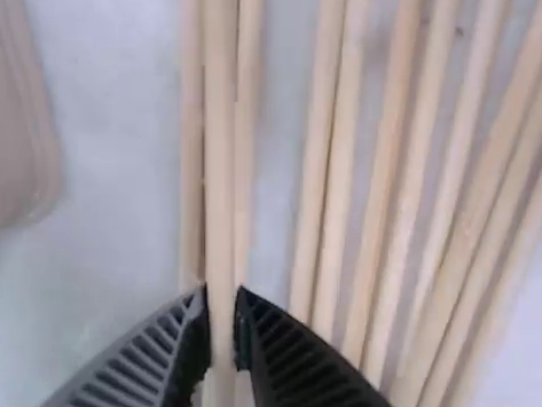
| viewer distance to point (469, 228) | 13.0 centimetres |
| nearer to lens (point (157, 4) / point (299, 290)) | Point (157, 4) |
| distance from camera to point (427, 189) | 12.8 centimetres |
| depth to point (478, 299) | 13.5 centimetres |
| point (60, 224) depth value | 13.3 centimetres |
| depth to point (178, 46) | 11.8 centimetres |
